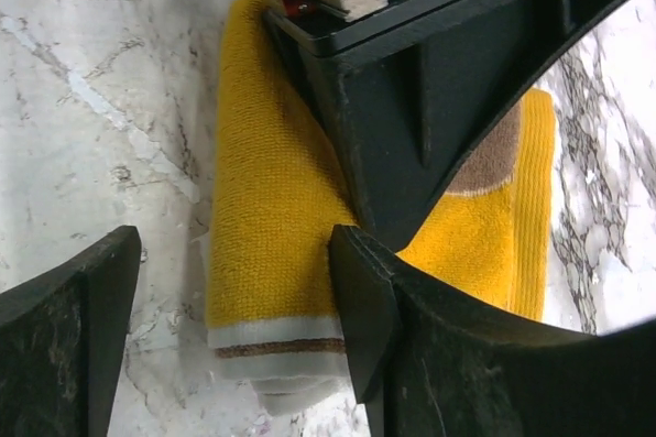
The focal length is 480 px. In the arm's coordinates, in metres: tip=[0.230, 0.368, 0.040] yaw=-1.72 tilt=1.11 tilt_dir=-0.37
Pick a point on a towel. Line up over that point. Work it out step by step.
Towel: at (476, 247)
Where the gripper would land: (236, 234)
Offset right in the image ≈ 0.108 m
Offset up in the image ≈ -0.004 m
Image right, in the arm's axes = (cos(yaw), sin(yaw)) = (cos(-1.72), sin(-1.72)) = (-0.149, -0.989)
Image up, in the arm's axes = (-sin(yaw), cos(yaw)) = (0.989, -0.149)
Move = offset right × image right + offset up × image up = 0.108 × (-0.149, -0.989) + (-0.004) × (0.989, -0.149) = (-0.020, -0.106) m
Goal = tip + move = (0.230, 0.368) + (-0.020, -0.106) = (0.210, 0.262) m
Distance to move = √((-0.020)² + (-0.106)²) = 0.108 m
Lined up to begin with (within 0.02 m)? 0.108 ≥ 0.02, so no
